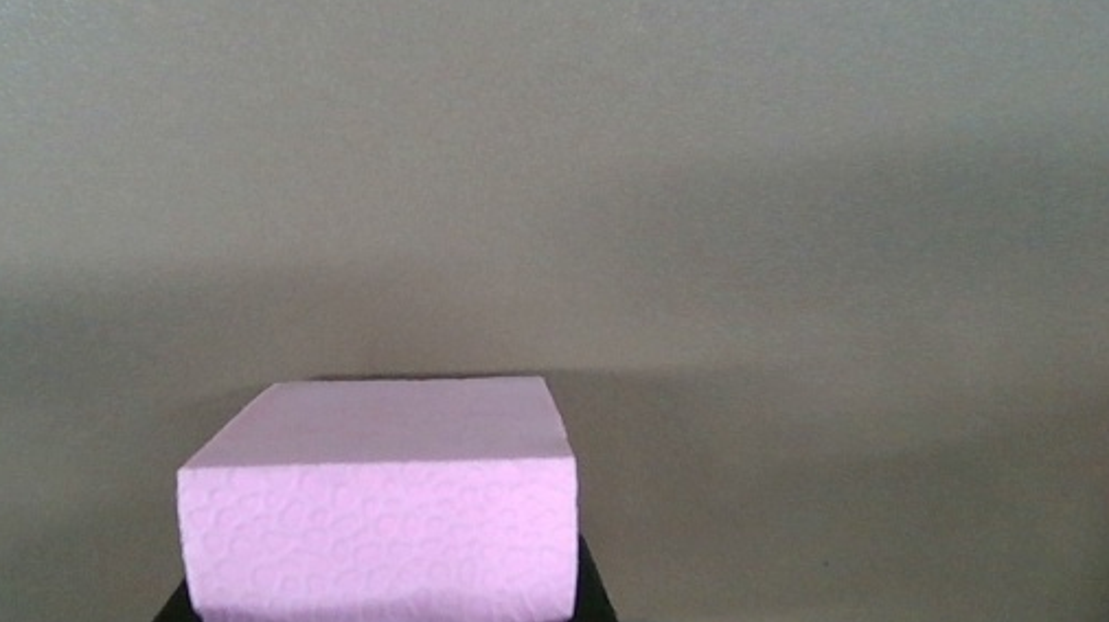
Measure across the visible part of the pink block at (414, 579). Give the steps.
Actual span ≈ 5.6 cm
Edge pixels: (189, 579), (575, 579)
Span in the image = 575 − 189 = 386 px
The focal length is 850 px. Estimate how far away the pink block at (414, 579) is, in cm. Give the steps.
Depth = focal length × actual span ÷ span in the image = 850 × 5.6 ÷ 386 = 12.3 cm
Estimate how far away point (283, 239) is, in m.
0.179
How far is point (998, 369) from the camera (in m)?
0.188
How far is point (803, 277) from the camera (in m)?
0.185
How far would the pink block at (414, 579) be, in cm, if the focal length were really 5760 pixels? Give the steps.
Depth = focal length × actual span ÷ span in the image = 5760 × 5.6 ÷ 386 = 83.6 cm
